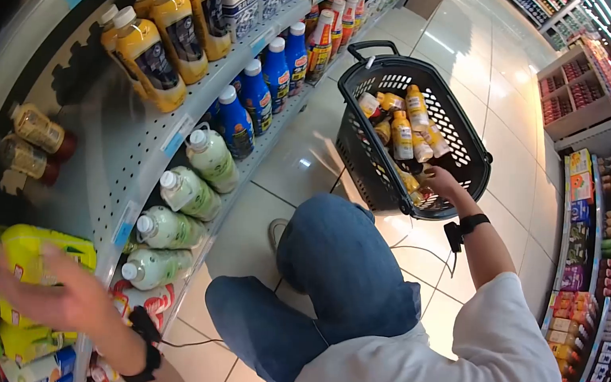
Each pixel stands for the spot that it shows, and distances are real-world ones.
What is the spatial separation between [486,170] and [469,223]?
31.3 centimetres

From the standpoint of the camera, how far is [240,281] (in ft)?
2.062

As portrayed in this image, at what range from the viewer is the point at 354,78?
23.64 inches

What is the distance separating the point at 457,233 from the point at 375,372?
0.358m

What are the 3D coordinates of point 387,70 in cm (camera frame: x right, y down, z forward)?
(24.8, -38.5, 67.4)

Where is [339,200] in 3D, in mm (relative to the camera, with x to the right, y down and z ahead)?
(53, 16, 387)

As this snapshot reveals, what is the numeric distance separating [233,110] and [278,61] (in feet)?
0.589

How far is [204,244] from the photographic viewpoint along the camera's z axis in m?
0.651

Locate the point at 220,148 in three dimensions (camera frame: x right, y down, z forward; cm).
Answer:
(-17.5, -9.0, 47.8)

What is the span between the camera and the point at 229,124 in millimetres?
546

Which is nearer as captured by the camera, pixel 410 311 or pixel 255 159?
pixel 410 311

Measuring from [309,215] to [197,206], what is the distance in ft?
0.911

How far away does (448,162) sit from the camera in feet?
2.420

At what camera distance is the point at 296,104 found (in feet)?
2.627

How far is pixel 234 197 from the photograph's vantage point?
2.387 ft

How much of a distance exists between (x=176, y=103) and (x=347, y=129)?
623mm

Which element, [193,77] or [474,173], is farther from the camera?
[474,173]

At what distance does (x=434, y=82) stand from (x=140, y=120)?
79.7 cm

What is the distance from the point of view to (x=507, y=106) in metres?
1.227

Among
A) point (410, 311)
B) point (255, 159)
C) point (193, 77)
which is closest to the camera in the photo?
point (193, 77)

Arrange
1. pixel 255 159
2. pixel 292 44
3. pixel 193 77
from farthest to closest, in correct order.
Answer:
pixel 255 159 → pixel 292 44 → pixel 193 77

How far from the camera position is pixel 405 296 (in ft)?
1.330
